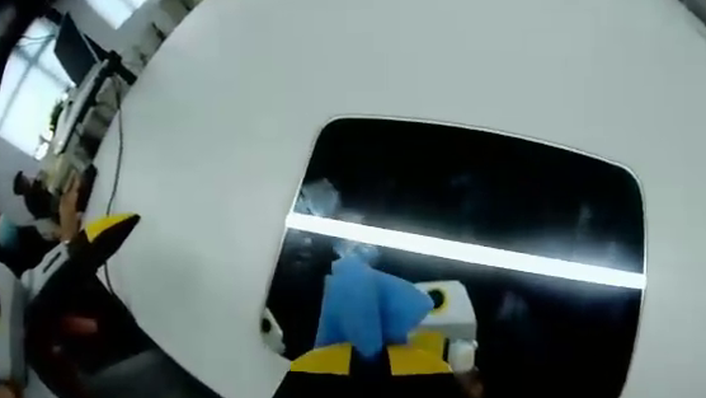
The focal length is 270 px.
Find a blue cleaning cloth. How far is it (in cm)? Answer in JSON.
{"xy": [371, 308], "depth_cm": 10.8}
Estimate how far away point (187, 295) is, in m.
0.18
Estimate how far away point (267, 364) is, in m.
0.15
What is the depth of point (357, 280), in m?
0.11
